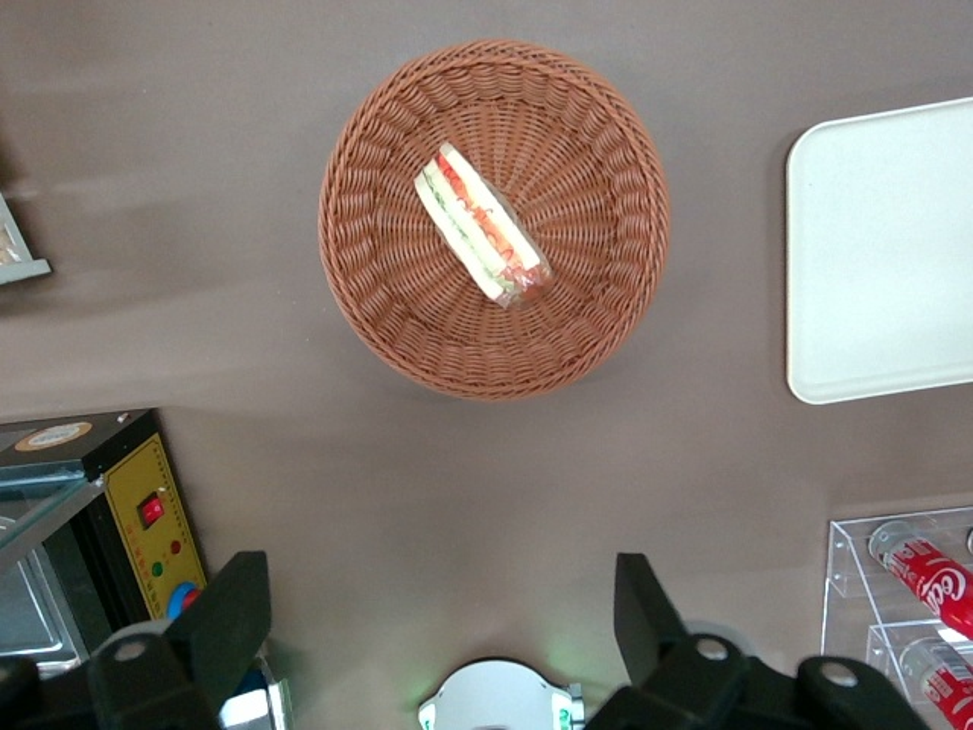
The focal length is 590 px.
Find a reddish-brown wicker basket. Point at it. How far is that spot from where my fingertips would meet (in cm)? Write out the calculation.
Where the fingertips would meet: pixel (446, 562), depth: about 16.3 cm
Reddish-brown wicker basket: pixel (380, 304), depth: about 53.9 cm
Ahead = object depth - fingertip depth = 53.9 - 16.3 = 37.6 cm
Right of the fingertips: about -8.8 cm
Down from the fingertips: about -11.5 cm
Distance = sqrt(ahead^2 + right^2 + down^2) = sqrt(37.6^2 + (-8.8)^2 + (-11.5)^2) = 40.3 cm
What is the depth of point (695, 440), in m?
0.615
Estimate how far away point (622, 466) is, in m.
0.624
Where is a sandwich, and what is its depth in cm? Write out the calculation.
Location: (481, 224)
Edge pixels: (449, 246), (507, 203)
Size in the image = sqrt((507 - 449)^2 + (246 - 203)^2) = 72 px
True size: about 5.4 cm
Distance = focal length * true size / size in the image = 590 * 5.4 / 72 = 44.2 cm
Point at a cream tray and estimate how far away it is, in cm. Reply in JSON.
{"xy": [890, 257], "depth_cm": 55.1}
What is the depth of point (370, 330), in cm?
52.1
